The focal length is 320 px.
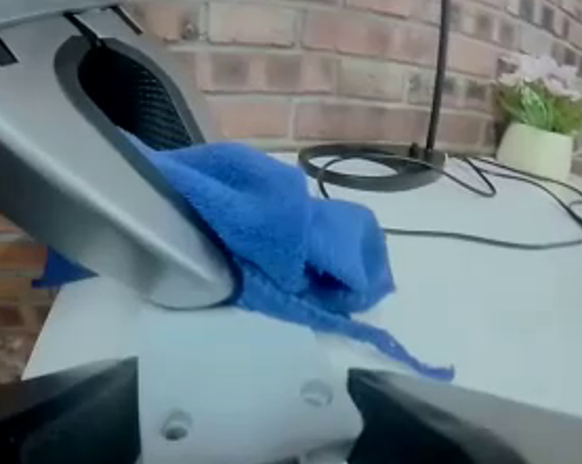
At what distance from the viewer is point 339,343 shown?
0.138 meters

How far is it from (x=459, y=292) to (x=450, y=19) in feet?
1.454

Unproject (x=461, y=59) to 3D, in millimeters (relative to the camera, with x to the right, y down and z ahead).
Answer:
(279, -267, 439)

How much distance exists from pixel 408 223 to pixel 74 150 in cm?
24.4

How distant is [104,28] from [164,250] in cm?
8.3

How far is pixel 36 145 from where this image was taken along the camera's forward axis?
0.170 feet

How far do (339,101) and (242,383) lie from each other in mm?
406

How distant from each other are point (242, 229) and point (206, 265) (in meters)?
0.014

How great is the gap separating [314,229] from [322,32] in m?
0.371

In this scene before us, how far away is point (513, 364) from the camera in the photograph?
0.132 m

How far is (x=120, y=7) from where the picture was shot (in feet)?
0.318

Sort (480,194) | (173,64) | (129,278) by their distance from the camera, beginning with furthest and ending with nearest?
(480,194), (173,64), (129,278)

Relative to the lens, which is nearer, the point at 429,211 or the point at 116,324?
the point at 116,324

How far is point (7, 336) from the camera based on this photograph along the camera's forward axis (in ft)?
1.374

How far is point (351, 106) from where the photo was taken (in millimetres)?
422

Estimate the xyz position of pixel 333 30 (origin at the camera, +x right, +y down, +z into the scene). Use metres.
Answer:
(0.060, -0.259, 0.363)

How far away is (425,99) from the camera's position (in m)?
0.453

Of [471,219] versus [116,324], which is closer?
[116,324]

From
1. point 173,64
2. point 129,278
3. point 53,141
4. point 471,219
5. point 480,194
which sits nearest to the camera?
point 53,141

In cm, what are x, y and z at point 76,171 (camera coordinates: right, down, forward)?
(-4.6, -1.3, 5.8)

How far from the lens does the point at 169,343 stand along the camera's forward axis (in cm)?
8.8

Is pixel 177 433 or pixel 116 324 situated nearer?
pixel 177 433

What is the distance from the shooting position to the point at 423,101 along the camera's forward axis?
1.489ft
